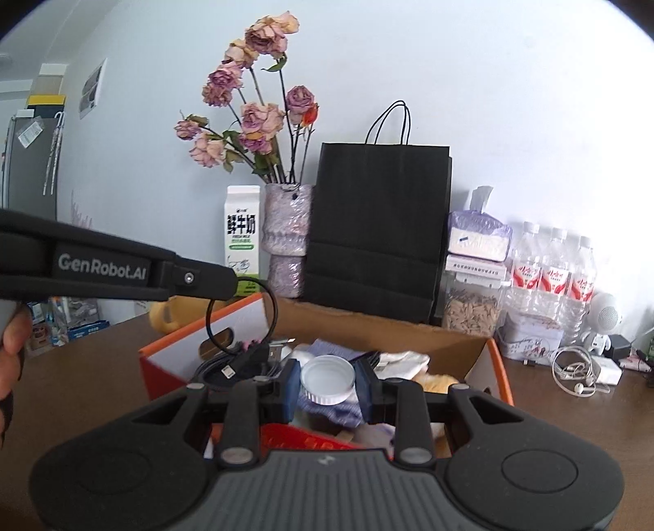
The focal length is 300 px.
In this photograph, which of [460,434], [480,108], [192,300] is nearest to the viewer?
[460,434]

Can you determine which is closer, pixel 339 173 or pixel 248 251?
pixel 339 173

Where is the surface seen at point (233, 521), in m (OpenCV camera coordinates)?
(-0.015, 0.037, 0.037)

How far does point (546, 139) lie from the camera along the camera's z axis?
0.420 m

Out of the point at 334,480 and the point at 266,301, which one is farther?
the point at 266,301

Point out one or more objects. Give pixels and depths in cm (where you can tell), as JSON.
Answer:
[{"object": "thin black cable", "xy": [275, 316]}, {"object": "orange-edged cardboard box", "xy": [500, 368], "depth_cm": 26.7}, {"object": "white ribbed plastic lid", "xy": [327, 379], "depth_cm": 13.2}]

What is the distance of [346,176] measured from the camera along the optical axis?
0.534 meters

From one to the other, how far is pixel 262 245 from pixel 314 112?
0.999 feet

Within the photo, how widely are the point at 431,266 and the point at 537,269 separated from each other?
0.697 feet

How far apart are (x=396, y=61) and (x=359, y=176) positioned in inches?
12.06

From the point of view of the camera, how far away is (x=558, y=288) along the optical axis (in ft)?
1.453

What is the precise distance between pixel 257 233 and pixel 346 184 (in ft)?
0.674

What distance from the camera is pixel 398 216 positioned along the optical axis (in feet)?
1.649

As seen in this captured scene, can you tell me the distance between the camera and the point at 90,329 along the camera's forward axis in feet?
4.277

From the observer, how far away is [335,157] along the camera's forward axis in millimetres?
535

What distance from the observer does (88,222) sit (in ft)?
4.422

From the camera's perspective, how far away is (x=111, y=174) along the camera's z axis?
111.6 cm

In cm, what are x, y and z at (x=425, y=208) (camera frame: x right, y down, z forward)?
(16.1, -14.3, 47.2)
